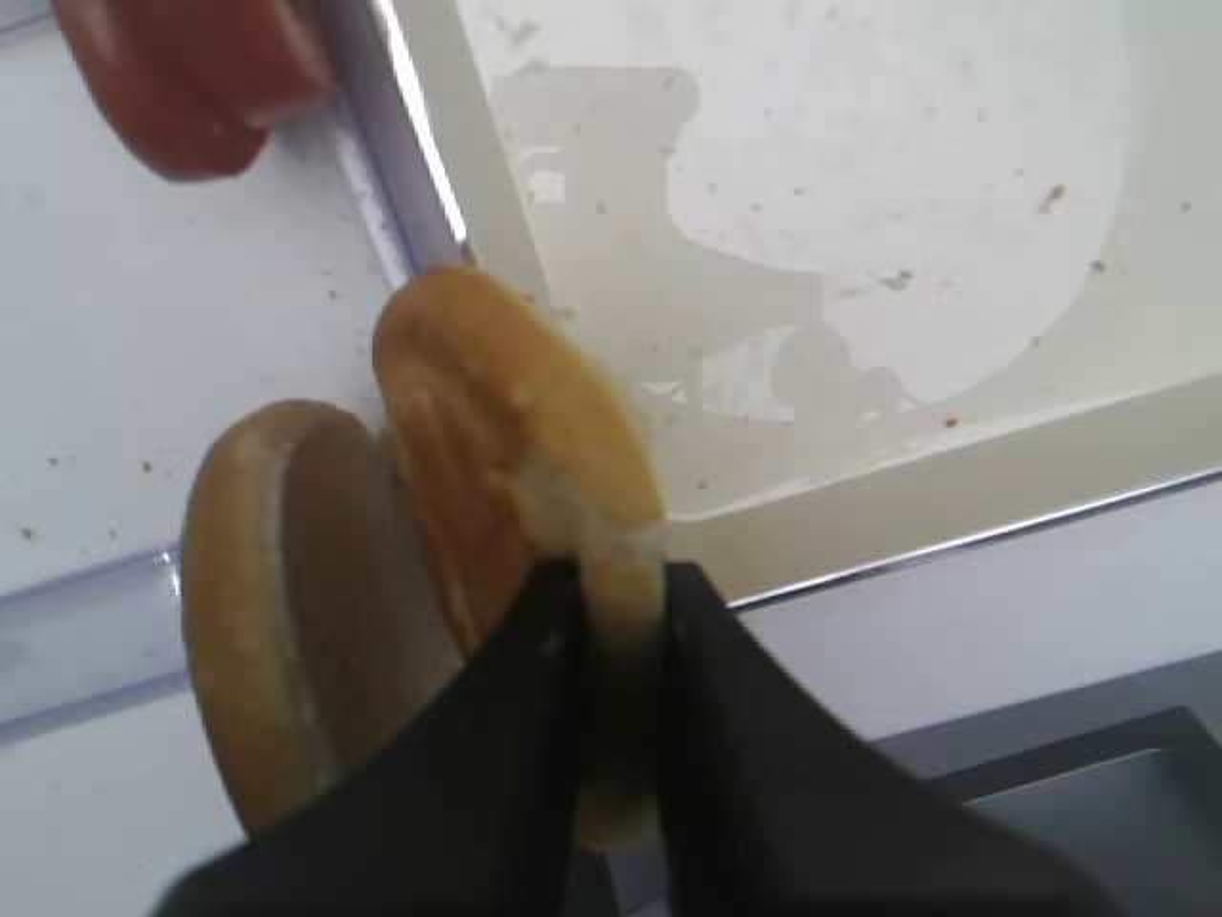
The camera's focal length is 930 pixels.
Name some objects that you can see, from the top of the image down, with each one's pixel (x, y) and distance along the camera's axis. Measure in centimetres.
red object: [264, 60]; 12.9 cm
red object: [159, 111]; 13.3 cm
white tray: [871, 283]; 19.4 cm
white tray: [142, 316]; 19.6 cm

